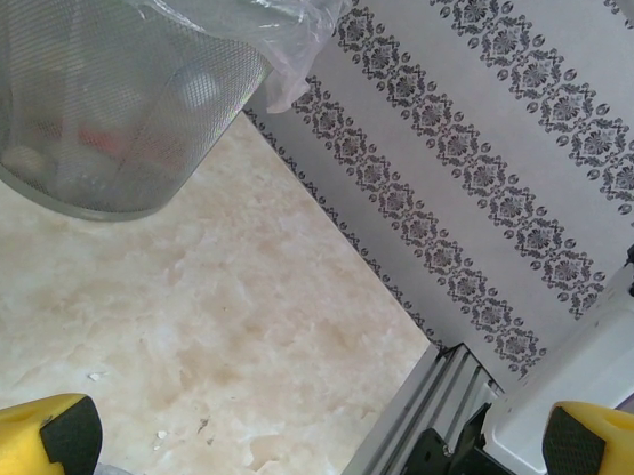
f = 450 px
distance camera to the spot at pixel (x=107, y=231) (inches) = 17.9
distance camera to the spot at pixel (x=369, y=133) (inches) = 28.9
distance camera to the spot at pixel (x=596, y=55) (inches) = 21.7
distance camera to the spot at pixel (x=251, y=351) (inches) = 18.6
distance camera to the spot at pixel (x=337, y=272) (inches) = 25.6
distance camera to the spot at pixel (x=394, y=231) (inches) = 29.7
